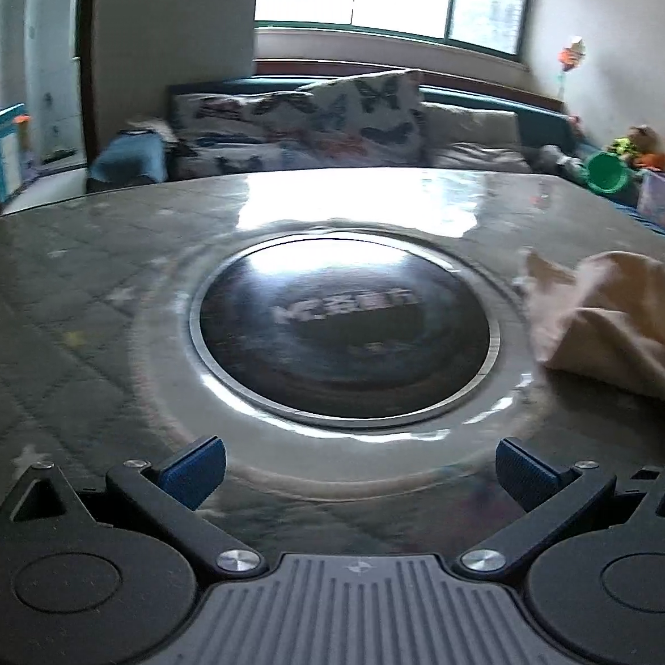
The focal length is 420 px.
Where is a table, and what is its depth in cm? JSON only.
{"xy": [47, 301], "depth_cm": 27.6}
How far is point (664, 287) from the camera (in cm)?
25.5
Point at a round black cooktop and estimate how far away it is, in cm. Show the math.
Pixel: (342, 329)
Endpoints: (197, 311), (488, 346)
Apparent size = sqrt((488 - 197)**2 + (346 - 311)**2) = 293 px
Actual size ~ 20.9 cm
Distance from the camera = focal length * actual size / apparent size = 420 * 20.9 / 293 = 30.0 cm
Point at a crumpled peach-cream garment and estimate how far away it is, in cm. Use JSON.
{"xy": [636, 329], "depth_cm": 26.0}
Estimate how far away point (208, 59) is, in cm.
151.8
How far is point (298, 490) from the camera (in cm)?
18.5
